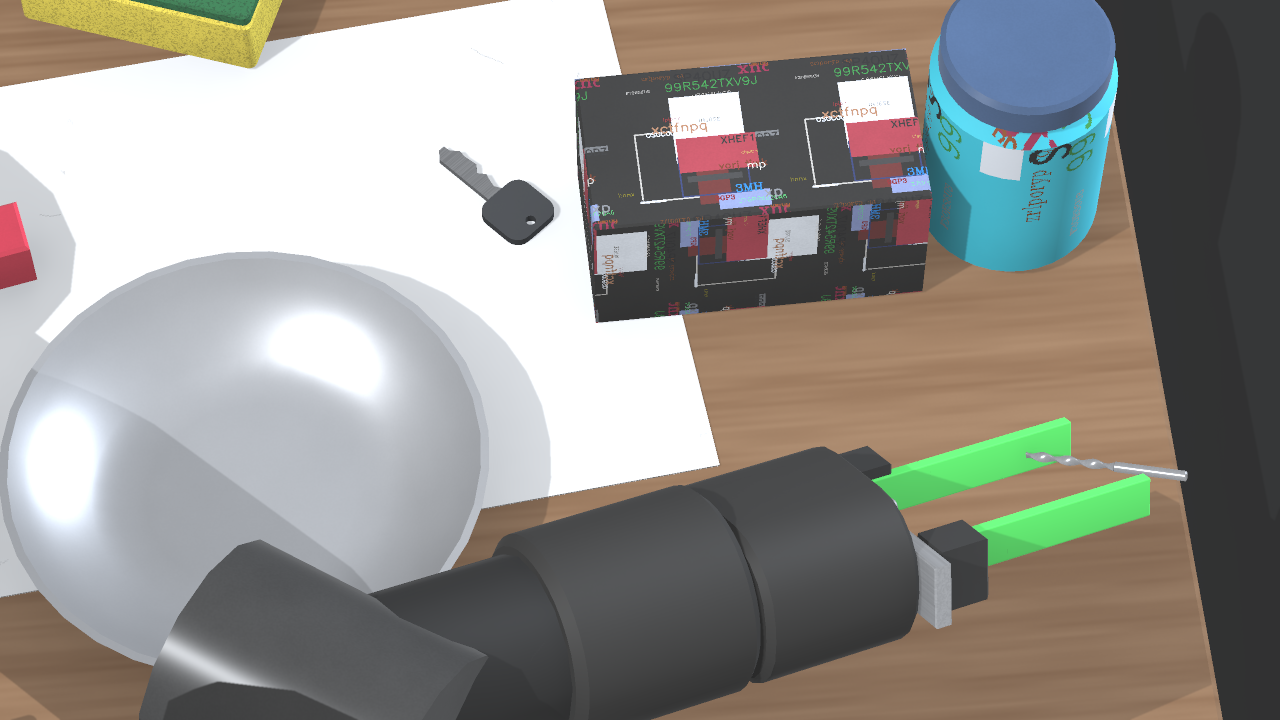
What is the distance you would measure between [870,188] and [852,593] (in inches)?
10.16

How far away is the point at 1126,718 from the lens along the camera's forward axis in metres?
1.395

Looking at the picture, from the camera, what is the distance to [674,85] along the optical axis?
145.5 centimetres

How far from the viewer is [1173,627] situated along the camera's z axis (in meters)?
1.413

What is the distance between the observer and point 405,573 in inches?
55.40

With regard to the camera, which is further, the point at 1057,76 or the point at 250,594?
the point at 1057,76

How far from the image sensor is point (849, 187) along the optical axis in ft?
4.699

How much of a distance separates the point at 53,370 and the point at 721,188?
0.249 m

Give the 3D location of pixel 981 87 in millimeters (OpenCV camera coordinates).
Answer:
(120, -96, 1405)

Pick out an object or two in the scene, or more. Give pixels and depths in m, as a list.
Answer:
- bowl [238,440]: 1.449 m
- jar [1018,128]: 1.409 m

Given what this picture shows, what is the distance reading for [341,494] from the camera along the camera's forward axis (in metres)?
1.437

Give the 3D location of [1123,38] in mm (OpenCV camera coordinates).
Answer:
(211, -140, 1742)

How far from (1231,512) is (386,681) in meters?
0.530

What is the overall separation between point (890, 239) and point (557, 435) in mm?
140

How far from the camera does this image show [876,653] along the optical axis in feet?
4.621

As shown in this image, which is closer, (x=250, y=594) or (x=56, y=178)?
(x=250, y=594)

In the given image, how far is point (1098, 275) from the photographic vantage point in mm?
1490

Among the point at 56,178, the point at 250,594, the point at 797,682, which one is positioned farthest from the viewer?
the point at 56,178
